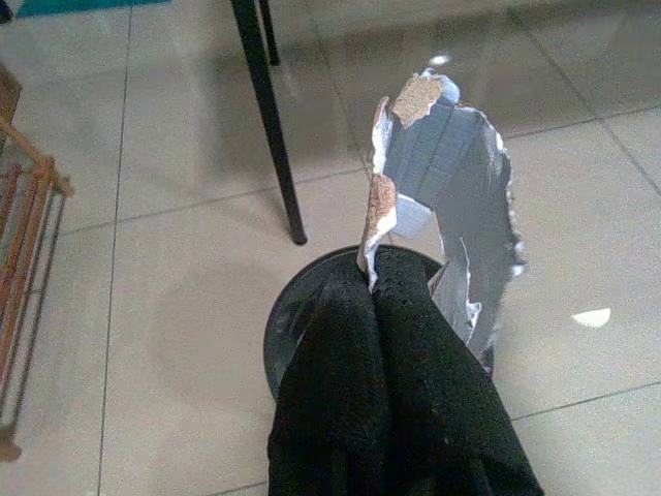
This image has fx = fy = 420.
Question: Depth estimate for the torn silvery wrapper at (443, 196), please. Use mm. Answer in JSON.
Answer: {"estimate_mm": 145}

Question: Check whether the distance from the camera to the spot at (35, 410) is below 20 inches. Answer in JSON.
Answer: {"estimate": false}

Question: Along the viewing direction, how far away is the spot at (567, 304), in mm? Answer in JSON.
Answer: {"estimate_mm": 711}

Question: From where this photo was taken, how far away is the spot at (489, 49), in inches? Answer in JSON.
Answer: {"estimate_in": 40.7}

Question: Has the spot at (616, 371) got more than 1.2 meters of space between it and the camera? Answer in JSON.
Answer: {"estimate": false}

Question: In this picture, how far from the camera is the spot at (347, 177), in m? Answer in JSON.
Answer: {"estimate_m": 0.872}

